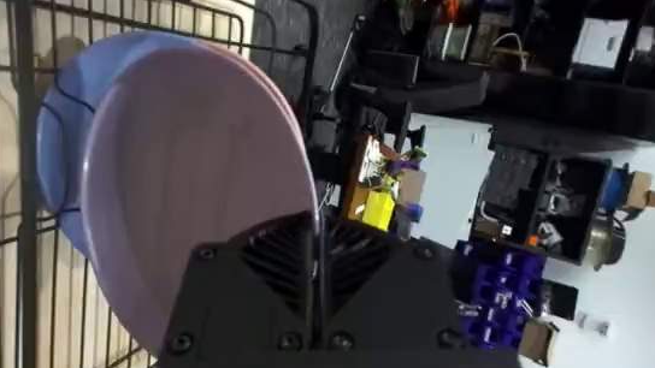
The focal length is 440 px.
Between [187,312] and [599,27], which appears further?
[599,27]

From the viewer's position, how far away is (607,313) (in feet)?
16.985

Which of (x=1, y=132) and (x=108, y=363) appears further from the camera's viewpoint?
(x=108, y=363)

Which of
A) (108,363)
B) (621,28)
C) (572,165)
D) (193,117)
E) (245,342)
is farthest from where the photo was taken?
(572,165)

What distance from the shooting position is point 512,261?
208.59 inches

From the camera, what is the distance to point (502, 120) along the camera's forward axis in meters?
5.042

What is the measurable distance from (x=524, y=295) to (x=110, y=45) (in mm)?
5769

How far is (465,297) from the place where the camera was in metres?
5.413

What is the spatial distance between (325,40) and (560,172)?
3403 millimetres

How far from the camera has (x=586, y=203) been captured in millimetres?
5084

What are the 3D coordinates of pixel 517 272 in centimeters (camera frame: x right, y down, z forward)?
(222.3, 104.4, 525.5)

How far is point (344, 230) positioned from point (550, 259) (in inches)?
232.95

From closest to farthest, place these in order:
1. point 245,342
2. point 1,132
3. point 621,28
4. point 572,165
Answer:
1. point 245,342
2. point 1,132
3. point 621,28
4. point 572,165

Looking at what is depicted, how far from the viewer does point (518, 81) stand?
494.4cm

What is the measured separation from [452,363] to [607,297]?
20.077ft

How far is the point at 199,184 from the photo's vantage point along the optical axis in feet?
0.772

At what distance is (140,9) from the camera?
35.7 centimetres

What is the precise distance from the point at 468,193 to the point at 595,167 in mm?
1425

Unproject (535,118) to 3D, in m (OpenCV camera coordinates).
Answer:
(2.279, -0.722, 4.949)

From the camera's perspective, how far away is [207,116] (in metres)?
0.223

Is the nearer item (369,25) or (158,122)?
(158,122)

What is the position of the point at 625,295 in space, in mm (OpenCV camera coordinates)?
(3367, 1265, 5098)

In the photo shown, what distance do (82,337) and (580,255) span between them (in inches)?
224.04
